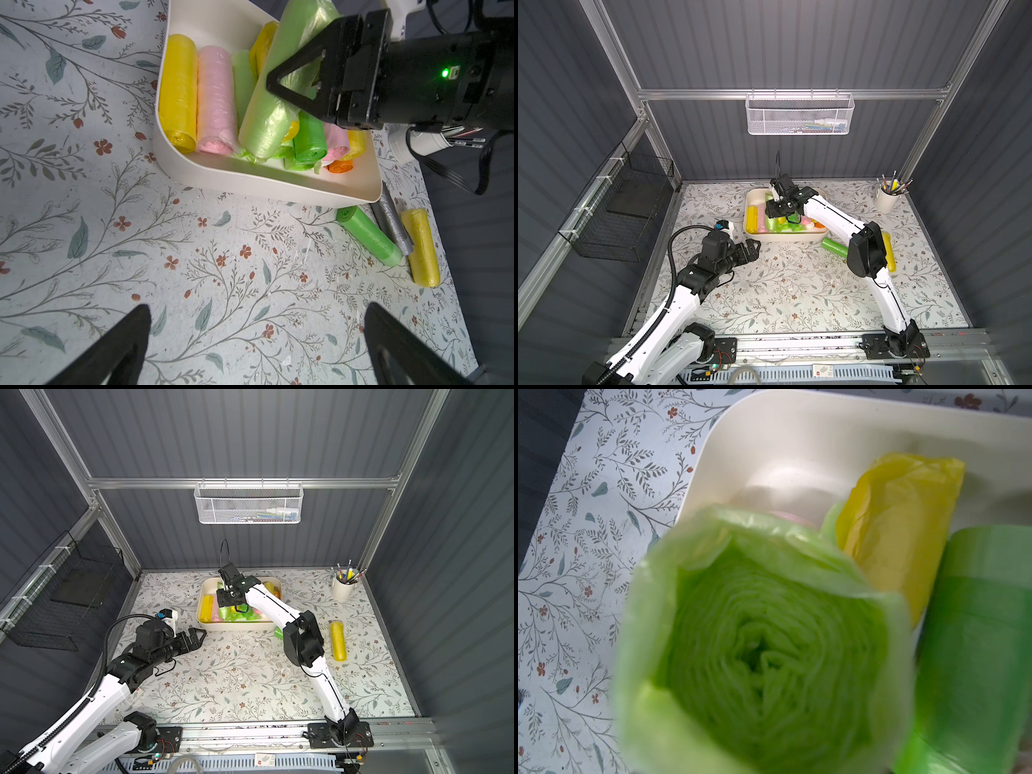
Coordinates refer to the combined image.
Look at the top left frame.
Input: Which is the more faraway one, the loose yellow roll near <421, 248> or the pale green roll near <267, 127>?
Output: Probably the loose yellow roll.
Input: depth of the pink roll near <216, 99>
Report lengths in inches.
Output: It's roughly 10.2 inches from the lens.
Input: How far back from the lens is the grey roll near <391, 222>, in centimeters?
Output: About 43.9 centimeters from the camera.
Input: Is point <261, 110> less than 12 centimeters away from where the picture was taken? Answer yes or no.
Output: No.
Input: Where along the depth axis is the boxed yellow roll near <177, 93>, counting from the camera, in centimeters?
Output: Maybe 23.7 centimeters.
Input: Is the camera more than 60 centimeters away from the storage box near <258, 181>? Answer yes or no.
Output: No.
